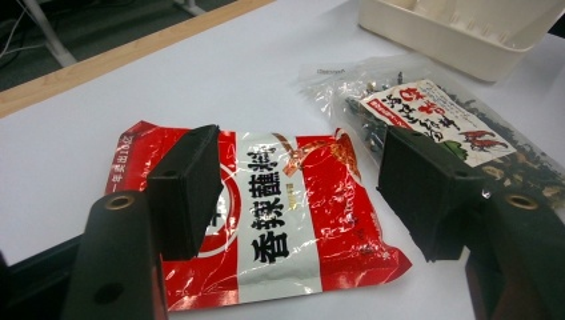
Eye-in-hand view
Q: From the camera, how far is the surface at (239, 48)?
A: Approx. 387 mm
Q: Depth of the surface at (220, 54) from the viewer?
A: Approx. 377 mm
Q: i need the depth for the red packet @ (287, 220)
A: Approx. 225 mm
